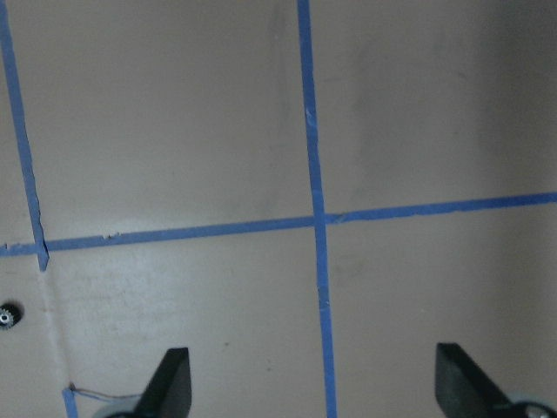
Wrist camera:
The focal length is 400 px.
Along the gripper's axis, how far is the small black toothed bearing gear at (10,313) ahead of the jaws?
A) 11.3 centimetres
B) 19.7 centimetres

B)

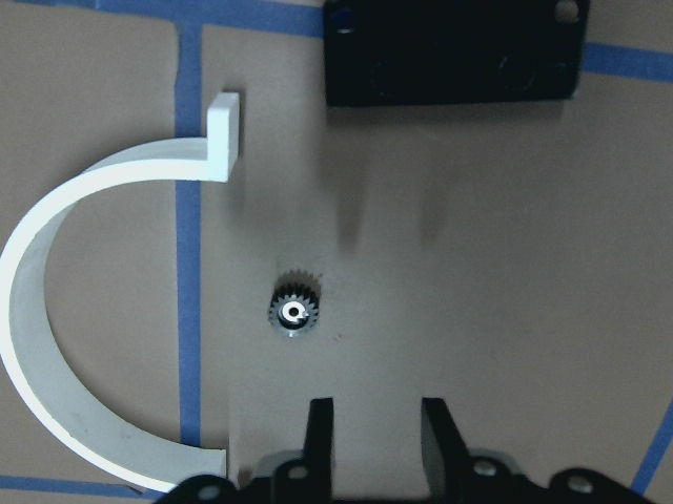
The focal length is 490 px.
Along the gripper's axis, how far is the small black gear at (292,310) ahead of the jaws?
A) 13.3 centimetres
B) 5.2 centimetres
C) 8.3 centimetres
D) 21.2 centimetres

B)

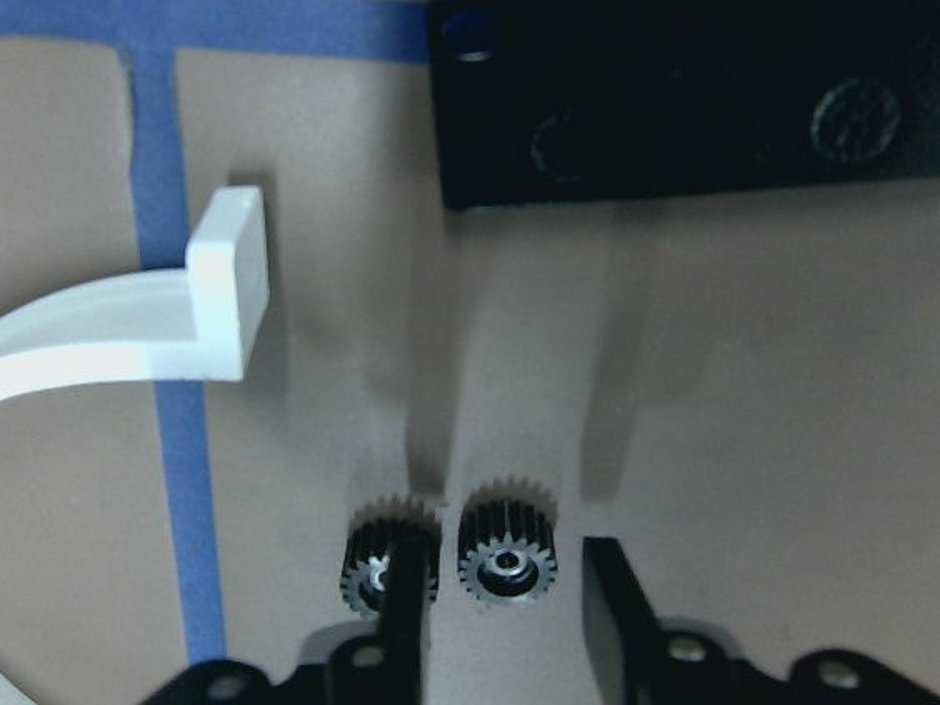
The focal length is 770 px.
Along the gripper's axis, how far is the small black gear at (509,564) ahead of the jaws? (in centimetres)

0.9 centimetres

